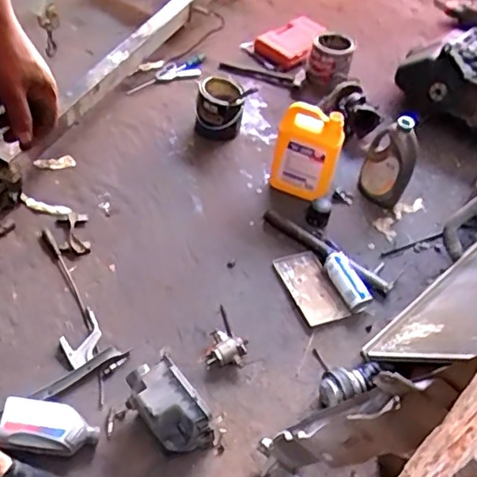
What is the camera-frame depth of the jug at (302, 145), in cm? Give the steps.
Edge pixels: (319, 107), (294, 197)
True size parallel to the image plane ≈ 28.0 cm
Size in the image = sqrt((319 - 294)^2 + (197 - 107)^2) = 93 px
Focal length ≈ 580 px
Depth = focal length * true size / size in the image = 580 * 28.0 / 93 = 174.6 cm
